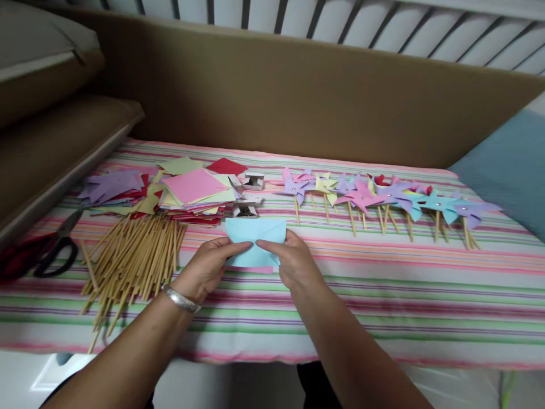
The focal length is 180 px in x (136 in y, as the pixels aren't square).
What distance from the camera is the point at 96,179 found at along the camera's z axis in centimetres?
36.0

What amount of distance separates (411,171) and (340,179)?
1.378 feet

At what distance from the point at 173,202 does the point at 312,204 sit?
0.335 m

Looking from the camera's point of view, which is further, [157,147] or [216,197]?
[157,147]

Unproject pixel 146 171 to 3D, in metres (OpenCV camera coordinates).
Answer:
(-0.338, -0.117, 0.429)

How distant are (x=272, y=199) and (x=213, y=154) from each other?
0.314m

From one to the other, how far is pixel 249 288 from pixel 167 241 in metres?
0.185

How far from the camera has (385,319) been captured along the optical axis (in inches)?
12.42

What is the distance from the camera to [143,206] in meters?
0.352

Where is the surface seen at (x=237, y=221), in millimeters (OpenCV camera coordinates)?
(-60, 38, 296)

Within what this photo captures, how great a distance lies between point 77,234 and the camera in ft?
0.937

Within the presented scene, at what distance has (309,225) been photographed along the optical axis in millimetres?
432

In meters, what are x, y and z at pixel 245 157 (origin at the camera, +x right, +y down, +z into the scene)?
(-0.095, -0.221, 0.616)

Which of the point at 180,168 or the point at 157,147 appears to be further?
the point at 157,147

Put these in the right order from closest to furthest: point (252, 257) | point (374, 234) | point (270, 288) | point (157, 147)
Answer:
point (252, 257) → point (270, 288) → point (374, 234) → point (157, 147)

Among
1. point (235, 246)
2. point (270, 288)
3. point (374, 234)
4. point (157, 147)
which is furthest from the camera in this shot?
point (157, 147)

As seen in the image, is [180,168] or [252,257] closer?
[252,257]

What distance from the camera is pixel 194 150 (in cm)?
58.1

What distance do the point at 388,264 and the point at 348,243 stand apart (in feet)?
0.274

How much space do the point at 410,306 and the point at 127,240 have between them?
518 millimetres

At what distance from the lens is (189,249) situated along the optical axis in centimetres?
31.8

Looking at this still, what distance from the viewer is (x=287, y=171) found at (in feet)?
1.771

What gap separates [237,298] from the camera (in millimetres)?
287
